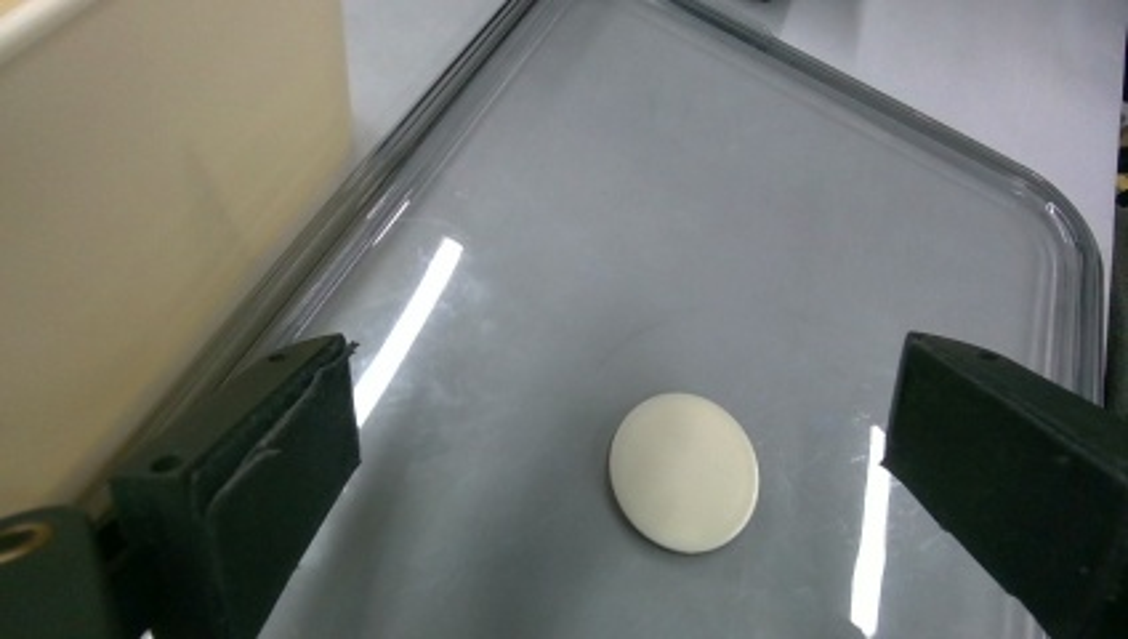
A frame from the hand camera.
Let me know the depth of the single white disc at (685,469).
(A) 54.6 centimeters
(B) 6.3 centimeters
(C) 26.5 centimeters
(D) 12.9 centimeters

(D)

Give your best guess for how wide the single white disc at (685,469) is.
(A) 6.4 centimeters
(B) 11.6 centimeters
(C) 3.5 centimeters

(C)

